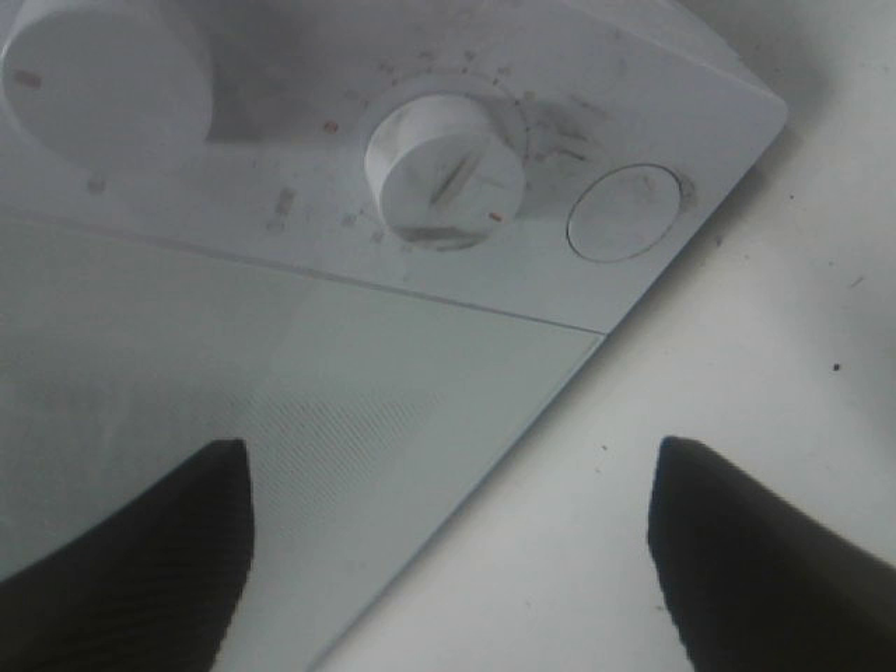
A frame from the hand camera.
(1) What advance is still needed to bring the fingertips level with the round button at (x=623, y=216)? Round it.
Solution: 10cm
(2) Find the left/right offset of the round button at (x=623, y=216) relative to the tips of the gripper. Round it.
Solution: 5cm to the right
